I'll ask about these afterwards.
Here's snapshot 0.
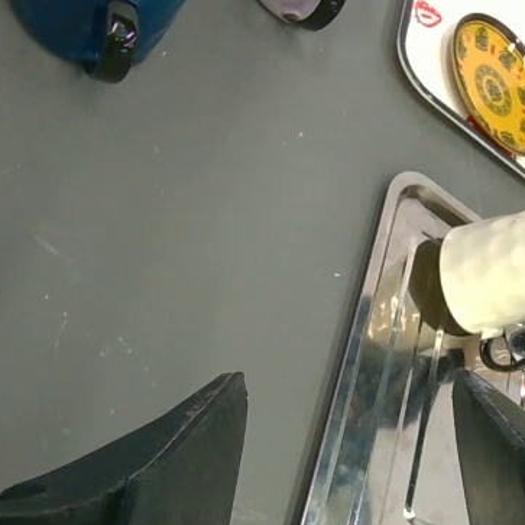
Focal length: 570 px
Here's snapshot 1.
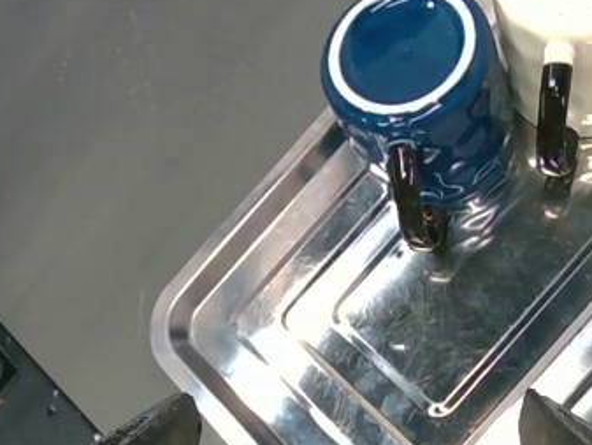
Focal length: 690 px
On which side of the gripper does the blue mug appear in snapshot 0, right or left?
left
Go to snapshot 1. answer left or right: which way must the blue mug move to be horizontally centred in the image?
left
